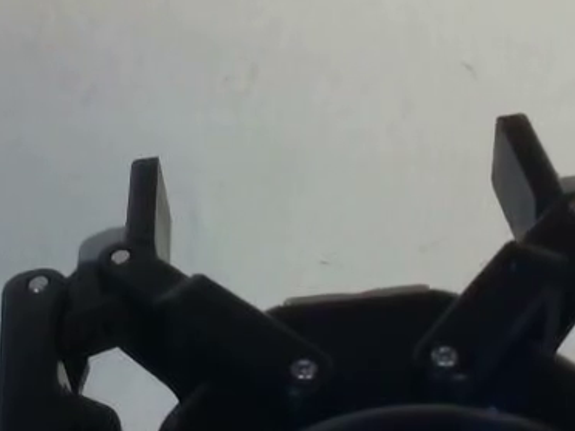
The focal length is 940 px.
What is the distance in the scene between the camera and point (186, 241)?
2.053ft

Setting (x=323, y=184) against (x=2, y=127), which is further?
(x=323, y=184)

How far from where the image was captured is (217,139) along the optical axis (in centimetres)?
58.6

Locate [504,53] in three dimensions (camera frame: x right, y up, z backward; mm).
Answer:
(127, 95, -580)

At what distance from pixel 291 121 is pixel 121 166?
109 millimetres

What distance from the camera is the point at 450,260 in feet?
2.181

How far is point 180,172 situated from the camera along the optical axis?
1.951 ft

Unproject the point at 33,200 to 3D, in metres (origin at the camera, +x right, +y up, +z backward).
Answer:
(-0.162, 0.010, -0.591)

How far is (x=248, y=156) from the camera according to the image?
0.595 m

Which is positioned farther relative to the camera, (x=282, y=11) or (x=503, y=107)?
(x=503, y=107)

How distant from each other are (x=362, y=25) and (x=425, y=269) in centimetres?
19.1

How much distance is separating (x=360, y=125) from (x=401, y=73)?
4.0cm

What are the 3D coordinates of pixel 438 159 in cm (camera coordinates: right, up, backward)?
(9.6, 3.5, -61.6)

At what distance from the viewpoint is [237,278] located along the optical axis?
0.649m

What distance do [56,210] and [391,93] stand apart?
0.731ft

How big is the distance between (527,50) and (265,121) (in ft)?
0.523

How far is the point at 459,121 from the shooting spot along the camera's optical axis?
1.978 feet

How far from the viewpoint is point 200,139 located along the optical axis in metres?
0.584

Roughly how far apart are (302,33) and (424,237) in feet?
0.576

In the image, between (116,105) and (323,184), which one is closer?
(116,105)

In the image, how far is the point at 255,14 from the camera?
21.40 inches
